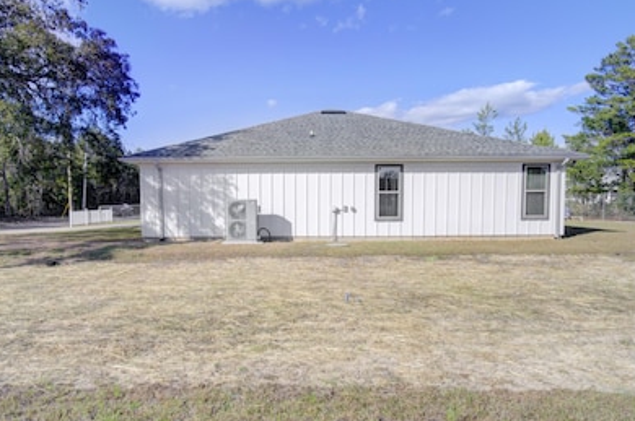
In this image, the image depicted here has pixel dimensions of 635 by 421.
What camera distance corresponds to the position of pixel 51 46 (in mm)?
13050

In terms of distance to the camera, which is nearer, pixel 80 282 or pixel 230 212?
pixel 80 282

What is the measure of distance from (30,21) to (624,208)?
2968 centimetres

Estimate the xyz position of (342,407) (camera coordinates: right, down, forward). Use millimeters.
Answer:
(144, 1224, 2609)

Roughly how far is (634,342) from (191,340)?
4092 mm

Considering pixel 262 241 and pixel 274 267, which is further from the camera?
pixel 262 241

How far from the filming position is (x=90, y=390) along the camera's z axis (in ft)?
9.04

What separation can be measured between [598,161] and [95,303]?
31369 millimetres

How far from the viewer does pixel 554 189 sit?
43.1 feet

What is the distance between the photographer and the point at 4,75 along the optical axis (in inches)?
507

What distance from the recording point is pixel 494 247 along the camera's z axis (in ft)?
36.0

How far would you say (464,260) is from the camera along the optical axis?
903 cm

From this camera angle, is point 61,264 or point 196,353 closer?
point 196,353

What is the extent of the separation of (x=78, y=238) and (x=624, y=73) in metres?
31.4

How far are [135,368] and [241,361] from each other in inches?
32.4

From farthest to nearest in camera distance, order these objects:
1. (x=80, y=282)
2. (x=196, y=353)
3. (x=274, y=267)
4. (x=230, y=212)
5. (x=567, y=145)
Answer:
(x=567, y=145) → (x=230, y=212) → (x=274, y=267) → (x=80, y=282) → (x=196, y=353)

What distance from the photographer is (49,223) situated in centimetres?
2764

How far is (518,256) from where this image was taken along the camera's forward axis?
31.6 ft

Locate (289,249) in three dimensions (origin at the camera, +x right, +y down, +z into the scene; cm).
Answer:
(-77, 101, 1067)

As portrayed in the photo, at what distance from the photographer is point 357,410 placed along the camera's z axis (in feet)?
8.45

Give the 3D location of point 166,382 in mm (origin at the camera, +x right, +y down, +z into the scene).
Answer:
(-1085, 1235, 2924)

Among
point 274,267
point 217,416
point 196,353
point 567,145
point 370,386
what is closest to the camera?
point 217,416

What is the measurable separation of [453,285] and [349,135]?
27.2 ft
